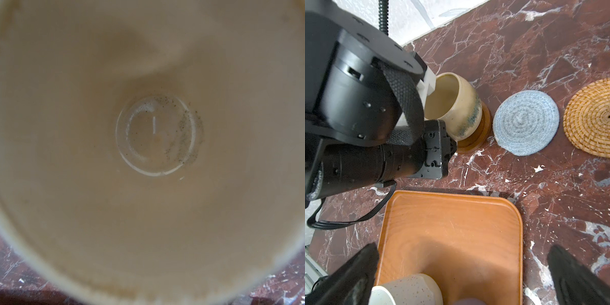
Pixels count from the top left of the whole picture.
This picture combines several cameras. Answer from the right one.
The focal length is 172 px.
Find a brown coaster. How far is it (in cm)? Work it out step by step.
Position in the image: (480, 135)
Edges: (464, 154), (489, 111)
Span in pixels = sqrt((489 - 464)**2 + (154 - 111)**2) = 50 px
Real span ~ 8.9 cm
Distance = focal length * real span / span in pixels = 172 * 8.9 / 50 = 30.6 cm
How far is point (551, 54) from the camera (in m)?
0.297
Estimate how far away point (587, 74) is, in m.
0.257
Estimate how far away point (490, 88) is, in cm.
34.9
